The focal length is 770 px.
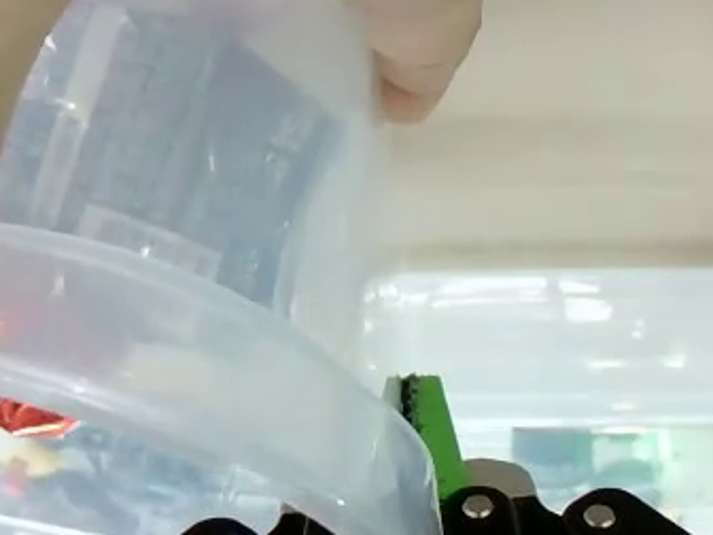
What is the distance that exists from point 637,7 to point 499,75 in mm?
62

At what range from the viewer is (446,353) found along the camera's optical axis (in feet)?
1.23

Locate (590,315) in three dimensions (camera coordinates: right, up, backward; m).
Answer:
(0.116, -0.024, -0.371)

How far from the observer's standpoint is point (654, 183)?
33.2 cm

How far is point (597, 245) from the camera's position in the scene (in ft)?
1.21

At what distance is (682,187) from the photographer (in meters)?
0.33

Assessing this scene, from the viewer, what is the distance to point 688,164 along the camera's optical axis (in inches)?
12.59

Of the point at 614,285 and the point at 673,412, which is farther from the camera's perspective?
the point at 614,285

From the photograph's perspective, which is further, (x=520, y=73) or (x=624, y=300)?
(x=624, y=300)

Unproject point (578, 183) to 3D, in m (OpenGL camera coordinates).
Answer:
(0.100, 0.038, -0.338)

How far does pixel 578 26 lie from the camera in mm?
274

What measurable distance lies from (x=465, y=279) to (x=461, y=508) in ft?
0.95

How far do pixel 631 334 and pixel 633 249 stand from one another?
0.140ft

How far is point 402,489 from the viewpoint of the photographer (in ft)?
0.36

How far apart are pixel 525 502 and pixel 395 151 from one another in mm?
242

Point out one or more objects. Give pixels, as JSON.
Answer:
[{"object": "basket wall", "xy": [219, 300]}]

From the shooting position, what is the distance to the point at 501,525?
105mm
